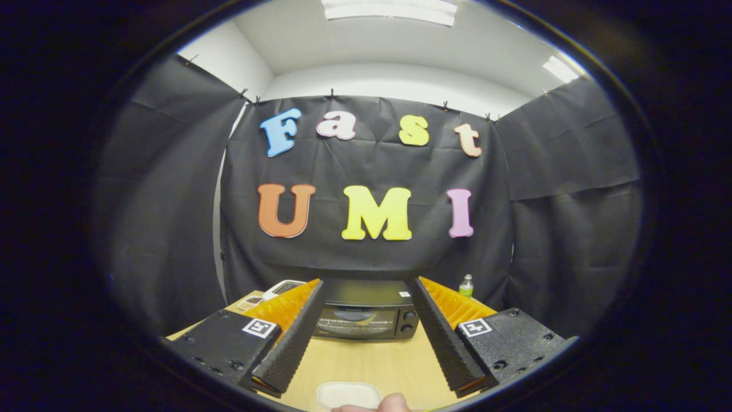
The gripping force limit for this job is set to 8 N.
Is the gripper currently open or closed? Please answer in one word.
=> Open
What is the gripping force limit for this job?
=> The gripping force limit for this job is 8 N.
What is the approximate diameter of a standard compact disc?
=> About 12 centimetres
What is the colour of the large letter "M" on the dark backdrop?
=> Yellow
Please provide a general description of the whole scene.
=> A two-jaw gripper with black and orange fingers is positioned over a light wooden table, on which a dark oven and a white dish are visible. Behind the table, black sheeting covers the walls and displays colourful letters. Part of a human hand appears at the bottom edge of the view.
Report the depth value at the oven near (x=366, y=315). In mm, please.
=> around 451 mm
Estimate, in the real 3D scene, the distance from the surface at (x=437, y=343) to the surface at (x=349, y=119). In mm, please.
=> around 1220 mm
